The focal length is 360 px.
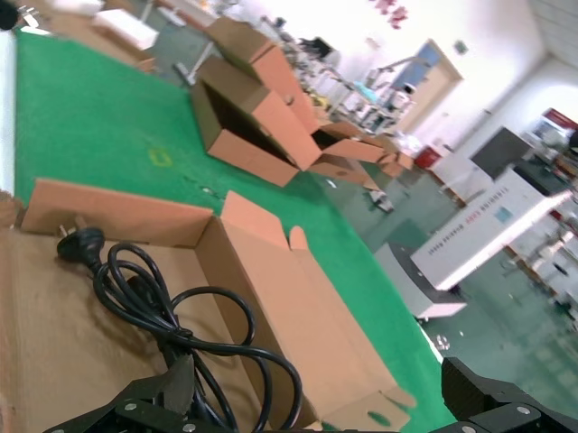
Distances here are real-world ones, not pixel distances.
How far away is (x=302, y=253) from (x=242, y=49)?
343 millimetres

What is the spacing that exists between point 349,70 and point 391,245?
3.654m

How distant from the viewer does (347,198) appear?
3557mm

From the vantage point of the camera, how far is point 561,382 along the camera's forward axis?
3.369 m

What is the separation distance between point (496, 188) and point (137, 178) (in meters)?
2.198

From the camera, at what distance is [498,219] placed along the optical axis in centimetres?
209.3

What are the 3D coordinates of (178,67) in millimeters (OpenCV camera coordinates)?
(-1095, -1476, 3422)

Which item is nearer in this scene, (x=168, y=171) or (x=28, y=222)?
(x=28, y=222)

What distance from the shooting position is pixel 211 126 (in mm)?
631

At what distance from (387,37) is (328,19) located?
102.1 centimetres

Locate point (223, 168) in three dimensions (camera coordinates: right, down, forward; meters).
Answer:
(-0.118, -0.088, 0.620)

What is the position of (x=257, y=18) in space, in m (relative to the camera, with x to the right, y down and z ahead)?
(-0.404, -2.448, 4.290)

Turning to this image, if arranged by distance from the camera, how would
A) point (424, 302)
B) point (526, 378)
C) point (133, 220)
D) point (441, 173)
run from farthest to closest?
point (441, 173) > point (526, 378) > point (424, 302) > point (133, 220)

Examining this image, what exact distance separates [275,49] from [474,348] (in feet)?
9.930

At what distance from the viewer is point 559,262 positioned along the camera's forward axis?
547.5 centimetres

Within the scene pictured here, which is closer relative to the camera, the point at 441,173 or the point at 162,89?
the point at 162,89

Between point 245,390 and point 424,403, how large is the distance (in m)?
0.277

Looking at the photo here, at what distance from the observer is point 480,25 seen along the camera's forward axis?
5384mm

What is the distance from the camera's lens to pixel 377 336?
1.722ft

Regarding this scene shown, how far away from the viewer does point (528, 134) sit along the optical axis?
6.038m

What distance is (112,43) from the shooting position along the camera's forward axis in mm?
1555

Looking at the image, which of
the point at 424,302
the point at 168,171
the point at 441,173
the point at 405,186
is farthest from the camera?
the point at 441,173

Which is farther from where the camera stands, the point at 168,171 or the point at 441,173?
the point at 441,173
